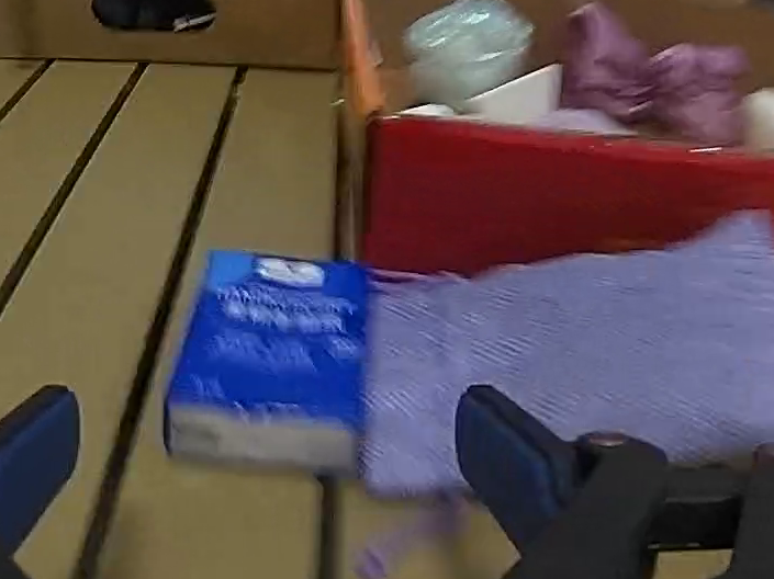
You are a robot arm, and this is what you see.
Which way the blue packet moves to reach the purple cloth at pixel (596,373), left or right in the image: right.
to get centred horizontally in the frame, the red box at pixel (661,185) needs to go left.
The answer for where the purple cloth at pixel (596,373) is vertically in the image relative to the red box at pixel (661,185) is down.
